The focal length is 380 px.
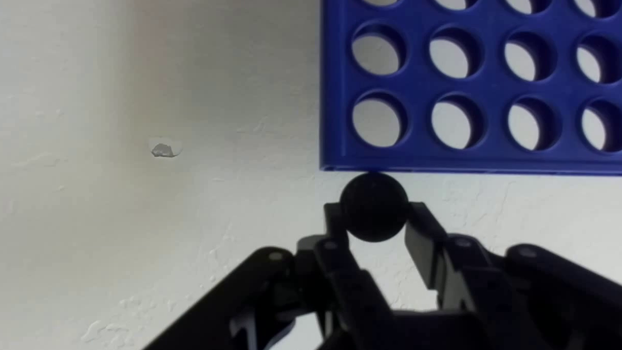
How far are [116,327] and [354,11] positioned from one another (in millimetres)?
211

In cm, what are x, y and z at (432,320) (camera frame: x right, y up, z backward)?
(3.0, -3.6, -9.3)

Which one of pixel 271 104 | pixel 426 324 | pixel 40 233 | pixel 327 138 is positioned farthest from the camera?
pixel 271 104

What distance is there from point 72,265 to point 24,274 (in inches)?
0.89

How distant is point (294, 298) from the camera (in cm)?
11.9

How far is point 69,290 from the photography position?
0.209 meters

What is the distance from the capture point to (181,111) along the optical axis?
23.5 centimetres

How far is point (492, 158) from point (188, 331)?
0.136 meters

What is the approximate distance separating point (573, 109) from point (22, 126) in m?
0.279

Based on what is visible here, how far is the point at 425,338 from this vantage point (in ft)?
0.283

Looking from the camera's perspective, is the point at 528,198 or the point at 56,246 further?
the point at 528,198

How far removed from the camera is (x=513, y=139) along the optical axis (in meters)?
0.163

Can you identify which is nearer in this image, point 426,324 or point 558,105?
point 426,324

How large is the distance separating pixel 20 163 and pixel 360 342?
0.219 m

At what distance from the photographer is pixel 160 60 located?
0.233 m

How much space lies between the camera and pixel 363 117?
276mm

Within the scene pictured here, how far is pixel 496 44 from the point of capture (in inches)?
6.65

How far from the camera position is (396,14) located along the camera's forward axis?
168mm

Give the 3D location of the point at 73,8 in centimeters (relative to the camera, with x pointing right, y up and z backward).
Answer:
(-14.0, 9.8, -22.2)

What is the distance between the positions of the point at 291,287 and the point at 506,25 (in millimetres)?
149

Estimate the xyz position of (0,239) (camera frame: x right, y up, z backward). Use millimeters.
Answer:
(-167, -35, -201)

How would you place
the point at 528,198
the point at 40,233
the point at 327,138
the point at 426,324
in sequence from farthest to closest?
the point at 528,198, the point at 40,233, the point at 327,138, the point at 426,324

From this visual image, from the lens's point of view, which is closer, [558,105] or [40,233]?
[558,105]
